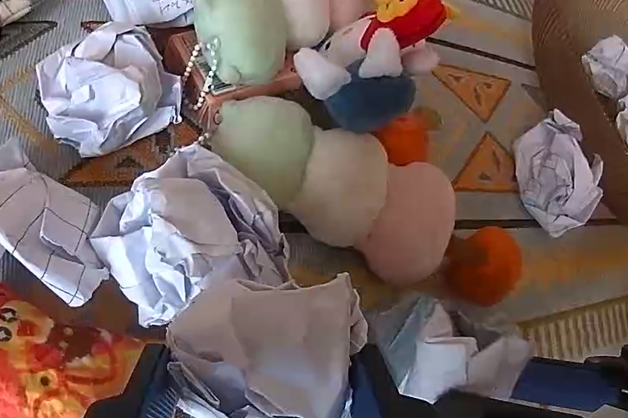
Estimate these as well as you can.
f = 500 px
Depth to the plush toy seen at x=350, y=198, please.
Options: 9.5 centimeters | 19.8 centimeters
19.8 centimeters
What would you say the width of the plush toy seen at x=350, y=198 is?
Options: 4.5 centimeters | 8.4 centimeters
4.5 centimeters
